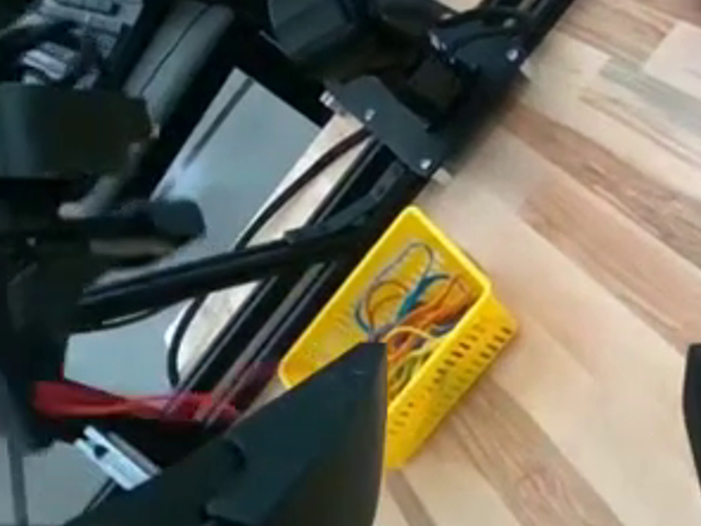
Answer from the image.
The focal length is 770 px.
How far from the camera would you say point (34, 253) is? Around 32.7 cm.
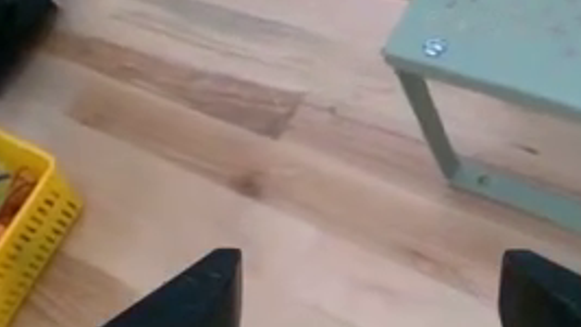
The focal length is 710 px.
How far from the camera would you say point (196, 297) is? Around 8.7 cm.
